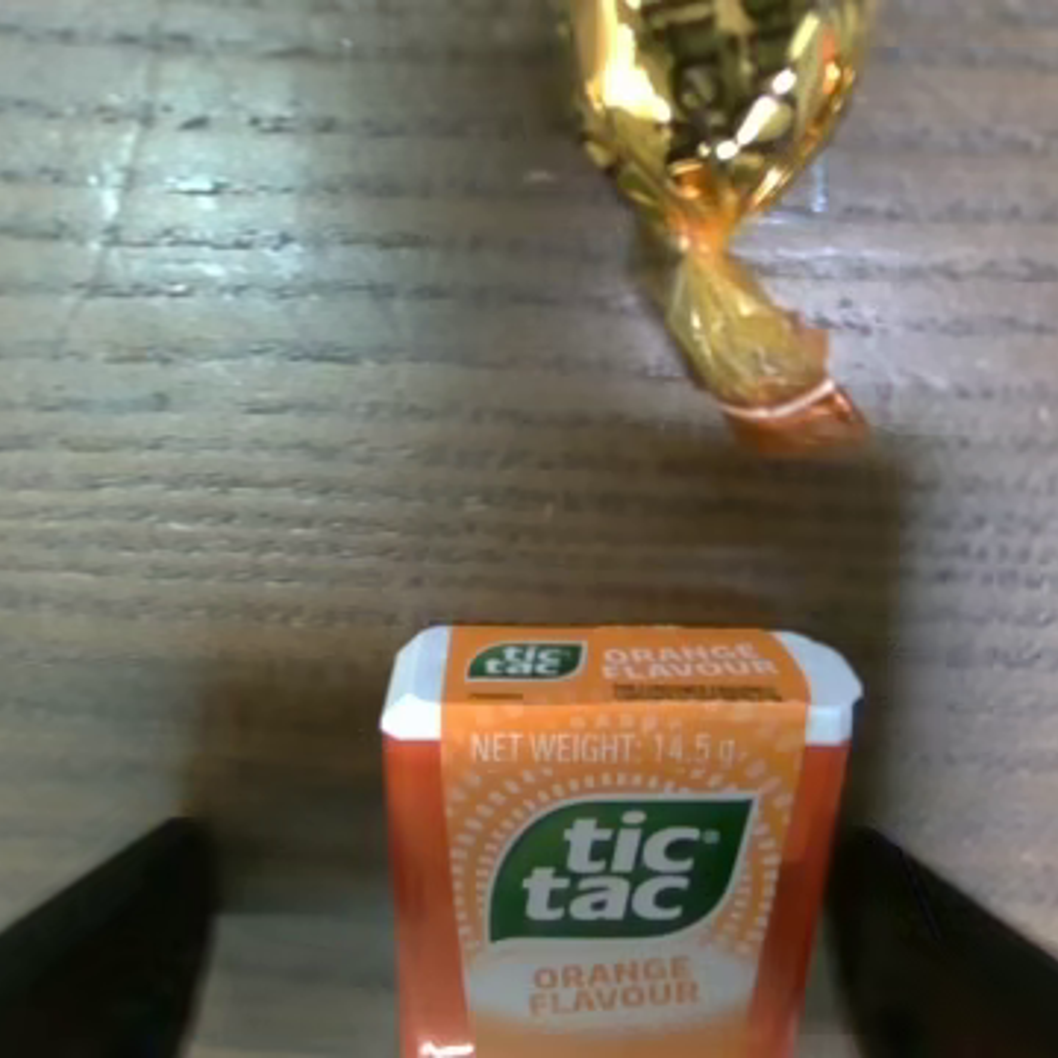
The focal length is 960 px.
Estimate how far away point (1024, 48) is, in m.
0.072
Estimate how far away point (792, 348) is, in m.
0.078
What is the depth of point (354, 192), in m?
0.076
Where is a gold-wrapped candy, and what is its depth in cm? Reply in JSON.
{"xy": [715, 86], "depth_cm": 6.7}
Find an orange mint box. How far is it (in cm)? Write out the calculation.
Position in the image: (618, 759)
Edges: (392, 841), (830, 841)
Size in the image = 830 - 392 = 438 px
Real size ≈ 3.6 cm
Distance from the camera = focal length * real size / size in the image = 960 * 3.6 / 438 = 7.9 cm
